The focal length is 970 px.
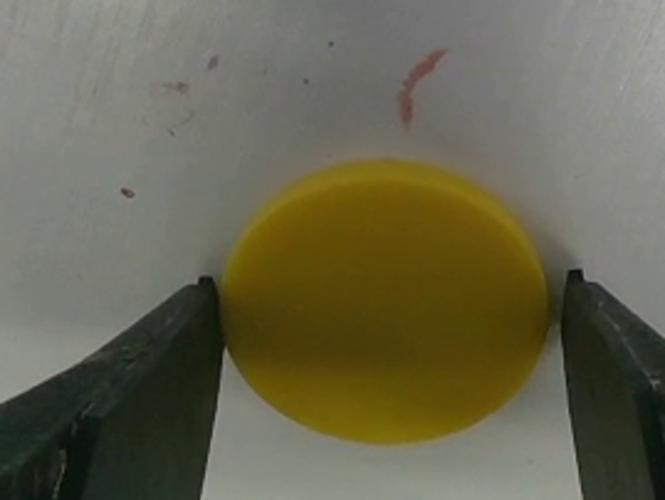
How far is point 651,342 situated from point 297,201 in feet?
0.172

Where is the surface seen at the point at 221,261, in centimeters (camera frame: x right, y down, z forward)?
(-1.7, 0.1, 15.1)

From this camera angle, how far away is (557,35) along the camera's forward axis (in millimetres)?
126

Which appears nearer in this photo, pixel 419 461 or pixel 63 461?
pixel 63 461

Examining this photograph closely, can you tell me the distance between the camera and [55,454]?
91 millimetres

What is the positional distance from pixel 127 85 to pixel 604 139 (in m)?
0.067

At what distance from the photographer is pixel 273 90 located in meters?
0.135

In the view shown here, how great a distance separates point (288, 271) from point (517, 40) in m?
0.047

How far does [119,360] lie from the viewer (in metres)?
0.117

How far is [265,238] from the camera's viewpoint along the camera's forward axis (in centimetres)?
14.2

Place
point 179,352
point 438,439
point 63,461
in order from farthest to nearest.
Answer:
point 438,439 > point 179,352 > point 63,461

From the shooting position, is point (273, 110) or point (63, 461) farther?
point (273, 110)

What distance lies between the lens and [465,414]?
0.153m

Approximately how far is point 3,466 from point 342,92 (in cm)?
6.8

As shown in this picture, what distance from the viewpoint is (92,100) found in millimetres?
138

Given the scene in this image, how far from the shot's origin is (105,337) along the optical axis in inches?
6.34

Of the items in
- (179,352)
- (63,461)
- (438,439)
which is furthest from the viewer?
(438,439)

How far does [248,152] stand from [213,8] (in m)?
0.022

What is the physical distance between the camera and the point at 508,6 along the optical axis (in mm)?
125

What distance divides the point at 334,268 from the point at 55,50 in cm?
4.9

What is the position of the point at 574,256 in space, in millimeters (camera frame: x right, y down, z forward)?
(37, 1, 144)

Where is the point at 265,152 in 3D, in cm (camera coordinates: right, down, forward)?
(-0.9, -1.4, 14.0)
